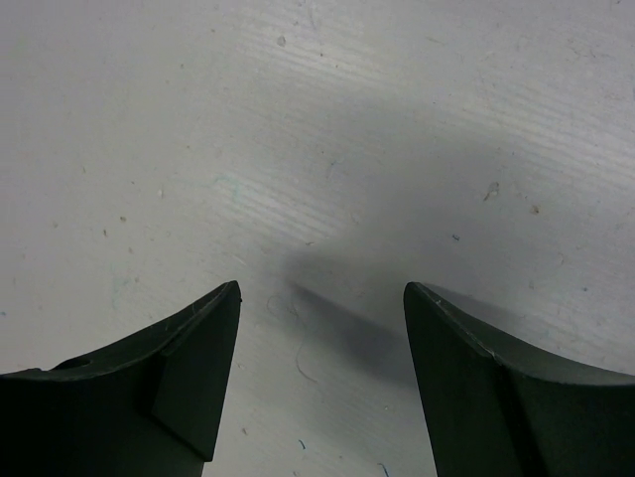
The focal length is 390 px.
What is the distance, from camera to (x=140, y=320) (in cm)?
20.5

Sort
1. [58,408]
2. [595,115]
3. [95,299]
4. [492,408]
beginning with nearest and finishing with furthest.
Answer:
[58,408], [492,408], [595,115], [95,299]

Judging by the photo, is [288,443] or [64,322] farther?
[64,322]

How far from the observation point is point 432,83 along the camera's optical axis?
0.135 m

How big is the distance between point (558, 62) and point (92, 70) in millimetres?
196

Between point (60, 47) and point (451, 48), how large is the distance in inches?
7.23

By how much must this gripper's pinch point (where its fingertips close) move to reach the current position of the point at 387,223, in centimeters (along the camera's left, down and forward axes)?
(-2.5, -2.6, 0.1)

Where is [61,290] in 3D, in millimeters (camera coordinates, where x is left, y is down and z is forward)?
(152, 26, 222)

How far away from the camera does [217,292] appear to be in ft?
0.424

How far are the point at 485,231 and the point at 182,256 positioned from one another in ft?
0.445

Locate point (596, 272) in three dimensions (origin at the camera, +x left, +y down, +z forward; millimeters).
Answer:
(-91, 9, 130)

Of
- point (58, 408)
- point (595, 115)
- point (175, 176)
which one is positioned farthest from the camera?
point (175, 176)

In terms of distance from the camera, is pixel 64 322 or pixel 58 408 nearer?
pixel 58 408

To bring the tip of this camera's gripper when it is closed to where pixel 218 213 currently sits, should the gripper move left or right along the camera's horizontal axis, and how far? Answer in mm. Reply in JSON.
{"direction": "left", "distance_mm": 47}

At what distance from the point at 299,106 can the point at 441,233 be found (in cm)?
7.3

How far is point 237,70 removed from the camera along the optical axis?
15.9cm

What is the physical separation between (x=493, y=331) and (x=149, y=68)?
0.573 ft

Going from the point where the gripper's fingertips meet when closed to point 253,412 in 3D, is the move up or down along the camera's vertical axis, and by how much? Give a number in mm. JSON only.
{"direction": "down", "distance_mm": 65}

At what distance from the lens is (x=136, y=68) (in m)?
0.175

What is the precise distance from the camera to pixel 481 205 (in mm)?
138

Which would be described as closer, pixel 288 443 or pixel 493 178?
pixel 493 178

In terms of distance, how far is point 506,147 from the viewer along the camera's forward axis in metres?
0.131

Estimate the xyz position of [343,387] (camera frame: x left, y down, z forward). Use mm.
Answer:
(-8, 62, 171)

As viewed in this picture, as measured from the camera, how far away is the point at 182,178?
0.179 metres

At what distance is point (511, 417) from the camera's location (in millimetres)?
65

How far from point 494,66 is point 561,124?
29 millimetres

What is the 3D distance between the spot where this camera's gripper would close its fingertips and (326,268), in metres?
0.016
